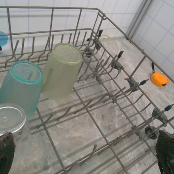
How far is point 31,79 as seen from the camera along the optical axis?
243 millimetres

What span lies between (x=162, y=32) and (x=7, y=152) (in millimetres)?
754

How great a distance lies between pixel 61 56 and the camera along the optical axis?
0.908 feet

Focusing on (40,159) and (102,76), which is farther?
(102,76)

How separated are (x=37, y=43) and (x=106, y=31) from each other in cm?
33.1

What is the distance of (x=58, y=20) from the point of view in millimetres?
518

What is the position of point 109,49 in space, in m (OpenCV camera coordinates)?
(0.099, -0.162, 0.639)

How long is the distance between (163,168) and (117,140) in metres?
0.247

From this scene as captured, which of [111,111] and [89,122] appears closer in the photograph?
[89,122]

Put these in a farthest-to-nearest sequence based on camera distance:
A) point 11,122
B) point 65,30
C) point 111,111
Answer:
point 65,30 → point 111,111 → point 11,122

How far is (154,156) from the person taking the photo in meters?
0.370

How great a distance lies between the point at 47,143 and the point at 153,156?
0.863 ft

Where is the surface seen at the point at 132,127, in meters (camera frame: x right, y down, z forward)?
(0.113, 0.100, 0.367)

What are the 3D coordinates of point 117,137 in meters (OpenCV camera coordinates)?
(0.071, 0.116, 0.340)

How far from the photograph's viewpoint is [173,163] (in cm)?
8.3

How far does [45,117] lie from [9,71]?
159mm

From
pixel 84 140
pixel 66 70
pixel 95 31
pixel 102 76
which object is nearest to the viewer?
pixel 66 70

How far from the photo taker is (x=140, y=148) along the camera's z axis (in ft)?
1.230

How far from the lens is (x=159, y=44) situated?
69.0 centimetres

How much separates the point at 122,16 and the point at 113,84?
0.362 metres

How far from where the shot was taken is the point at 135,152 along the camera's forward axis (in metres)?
0.363

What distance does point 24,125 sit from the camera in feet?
0.695

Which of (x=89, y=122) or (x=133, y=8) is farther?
(x=133, y=8)
